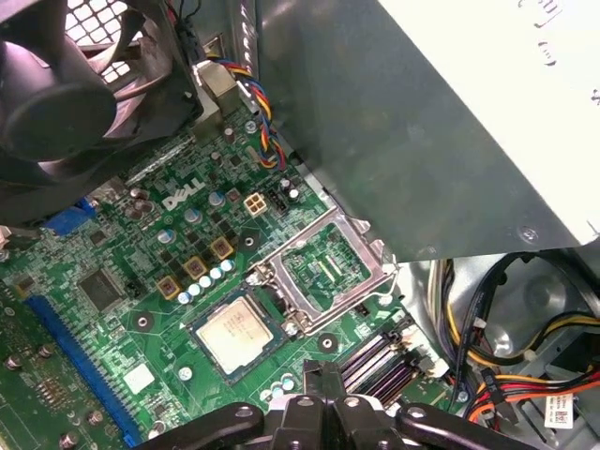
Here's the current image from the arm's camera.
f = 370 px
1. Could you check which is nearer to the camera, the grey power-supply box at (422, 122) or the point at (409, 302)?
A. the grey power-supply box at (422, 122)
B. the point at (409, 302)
A. the grey power-supply box at (422, 122)
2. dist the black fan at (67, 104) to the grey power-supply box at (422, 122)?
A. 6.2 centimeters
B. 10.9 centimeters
B. 10.9 centimeters
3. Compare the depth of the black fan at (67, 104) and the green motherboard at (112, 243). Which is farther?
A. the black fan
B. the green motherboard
B. the green motherboard
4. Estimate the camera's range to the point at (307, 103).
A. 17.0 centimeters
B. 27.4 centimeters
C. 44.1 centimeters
A. 17.0 centimeters
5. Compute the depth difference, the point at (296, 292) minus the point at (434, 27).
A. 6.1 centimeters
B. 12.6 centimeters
B. 12.6 centimeters
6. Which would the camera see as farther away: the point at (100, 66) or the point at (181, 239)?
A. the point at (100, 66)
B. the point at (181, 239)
B. the point at (181, 239)
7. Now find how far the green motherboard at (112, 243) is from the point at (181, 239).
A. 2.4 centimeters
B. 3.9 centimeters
B. 3.9 centimeters
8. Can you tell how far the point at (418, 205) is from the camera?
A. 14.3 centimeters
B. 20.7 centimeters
A. 14.3 centimeters
